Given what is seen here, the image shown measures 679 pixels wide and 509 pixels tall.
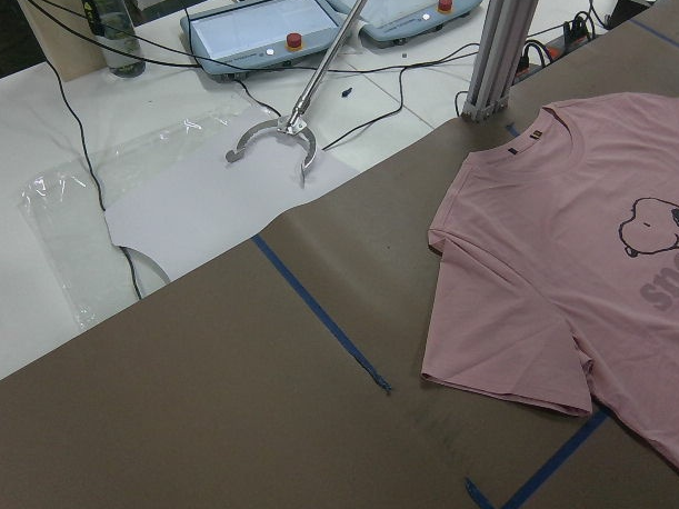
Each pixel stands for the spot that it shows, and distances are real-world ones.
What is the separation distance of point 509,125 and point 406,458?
506 millimetres

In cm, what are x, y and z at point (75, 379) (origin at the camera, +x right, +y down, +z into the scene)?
(-27.1, 12.8, 52.9)

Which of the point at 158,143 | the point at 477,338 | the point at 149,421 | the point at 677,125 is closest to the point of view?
the point at 149,421

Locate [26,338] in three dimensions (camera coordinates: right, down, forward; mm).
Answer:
(-407, 109, 669)

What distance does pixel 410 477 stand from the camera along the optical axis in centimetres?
47.9

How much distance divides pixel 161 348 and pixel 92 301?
212mm

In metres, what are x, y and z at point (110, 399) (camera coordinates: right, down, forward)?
(-0.230, 0.146, 0.518)

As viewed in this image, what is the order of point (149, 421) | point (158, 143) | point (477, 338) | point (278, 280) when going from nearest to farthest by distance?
point (149, 421), point (477, 338), point (278, 280), point (158, 143)

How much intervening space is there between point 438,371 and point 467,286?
115 mm

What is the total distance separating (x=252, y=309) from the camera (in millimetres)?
578

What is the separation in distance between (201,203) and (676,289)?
646 mm

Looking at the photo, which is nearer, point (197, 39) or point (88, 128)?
point (88, 128)

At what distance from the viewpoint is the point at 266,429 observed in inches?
19.80

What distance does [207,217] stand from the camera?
781mm

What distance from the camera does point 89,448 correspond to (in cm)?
49.1

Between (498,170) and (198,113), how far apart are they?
0.54 m

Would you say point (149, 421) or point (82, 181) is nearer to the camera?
point (149, 421)

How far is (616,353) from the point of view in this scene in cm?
55.0

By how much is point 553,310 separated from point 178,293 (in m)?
0.42

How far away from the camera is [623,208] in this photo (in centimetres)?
67.1

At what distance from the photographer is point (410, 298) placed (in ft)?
1.93

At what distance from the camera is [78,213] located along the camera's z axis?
0.79m
